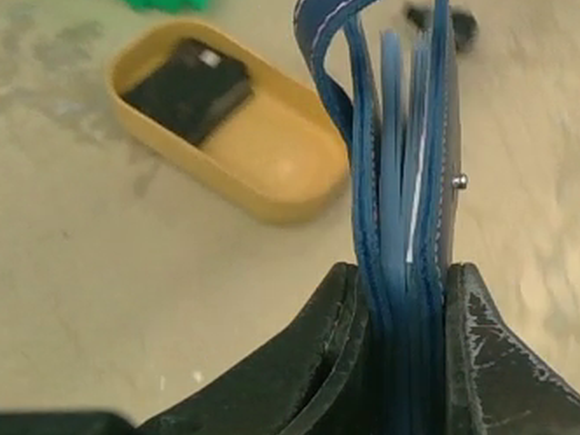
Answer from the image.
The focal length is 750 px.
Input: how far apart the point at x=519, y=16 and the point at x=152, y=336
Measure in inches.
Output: 18.0
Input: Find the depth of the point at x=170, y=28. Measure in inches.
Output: 23.9
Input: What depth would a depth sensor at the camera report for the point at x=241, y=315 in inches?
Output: 21.4
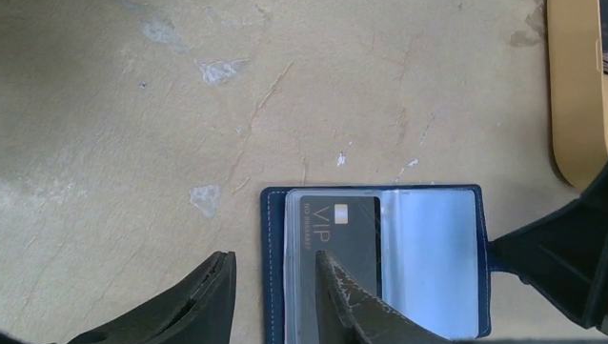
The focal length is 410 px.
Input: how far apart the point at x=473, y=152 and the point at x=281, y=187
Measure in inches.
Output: 5.9
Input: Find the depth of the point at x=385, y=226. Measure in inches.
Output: 9.7
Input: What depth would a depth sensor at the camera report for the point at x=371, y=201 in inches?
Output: 9.7
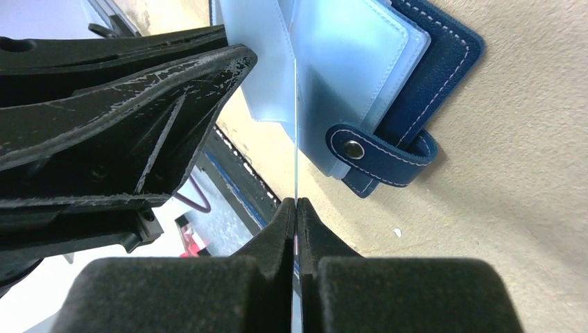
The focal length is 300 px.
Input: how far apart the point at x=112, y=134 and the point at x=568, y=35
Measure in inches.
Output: 5.8
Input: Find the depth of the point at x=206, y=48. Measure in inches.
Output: 5.1
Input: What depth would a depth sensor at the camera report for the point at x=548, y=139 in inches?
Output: 3.6
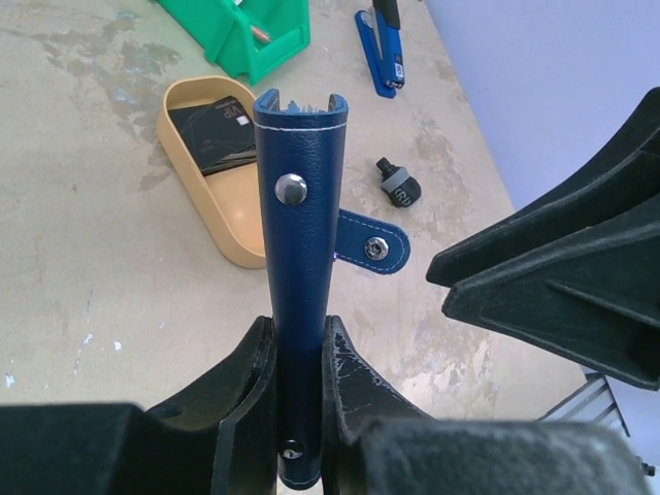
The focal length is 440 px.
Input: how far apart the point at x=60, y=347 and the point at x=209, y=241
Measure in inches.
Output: 5.9
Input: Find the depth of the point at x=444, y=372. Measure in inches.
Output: 20.5
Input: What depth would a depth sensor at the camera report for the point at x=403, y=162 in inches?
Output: 24.2
